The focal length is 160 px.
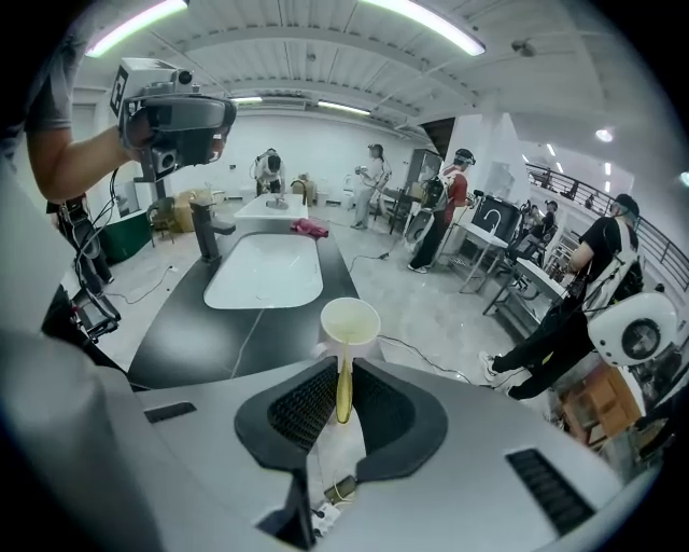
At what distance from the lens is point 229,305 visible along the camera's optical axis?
0.330 metres

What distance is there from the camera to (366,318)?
22.2 cm

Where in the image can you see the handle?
(342, 394)

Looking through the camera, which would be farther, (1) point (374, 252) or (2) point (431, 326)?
(1) point (374, 252)

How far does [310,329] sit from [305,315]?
36 mm

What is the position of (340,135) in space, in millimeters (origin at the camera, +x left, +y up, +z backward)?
(108, 3821, -3551)

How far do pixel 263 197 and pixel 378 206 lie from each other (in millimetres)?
2684

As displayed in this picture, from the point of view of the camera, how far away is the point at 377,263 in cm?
224.0

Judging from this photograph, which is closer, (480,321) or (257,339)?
(257,339)

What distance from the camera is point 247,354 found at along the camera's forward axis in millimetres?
234

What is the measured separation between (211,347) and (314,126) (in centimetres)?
514.5

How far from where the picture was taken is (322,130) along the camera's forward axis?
3421 millimetres

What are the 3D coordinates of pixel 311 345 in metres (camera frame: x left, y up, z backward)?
(0.058, -0.120, -0.272)

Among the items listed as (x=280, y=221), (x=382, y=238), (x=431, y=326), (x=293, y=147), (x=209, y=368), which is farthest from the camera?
(x=293, y=147)

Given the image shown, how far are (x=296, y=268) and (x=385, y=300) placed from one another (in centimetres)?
129.2

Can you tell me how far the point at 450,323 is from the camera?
1452 millimetres

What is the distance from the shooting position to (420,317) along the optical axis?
1490mm

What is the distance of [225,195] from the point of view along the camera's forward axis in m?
3.881
